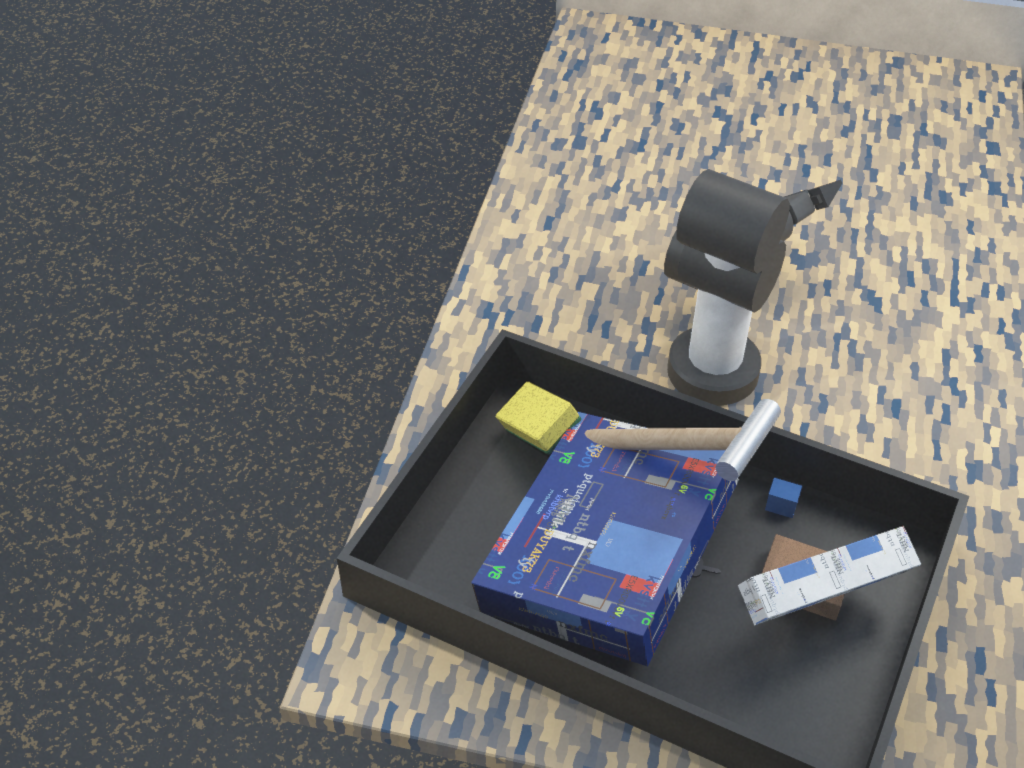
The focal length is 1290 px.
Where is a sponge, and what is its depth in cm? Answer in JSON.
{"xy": [538, 417], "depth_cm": 156.4}
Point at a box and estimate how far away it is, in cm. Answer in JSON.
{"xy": [605, 543], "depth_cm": 142.1}
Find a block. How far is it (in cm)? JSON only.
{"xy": [783, 497], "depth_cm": 152.1}
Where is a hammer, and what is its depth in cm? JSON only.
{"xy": [700, 439], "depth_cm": 143.3}
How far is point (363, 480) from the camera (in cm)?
267.6
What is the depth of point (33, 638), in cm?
241.5
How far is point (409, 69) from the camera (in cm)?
370.0
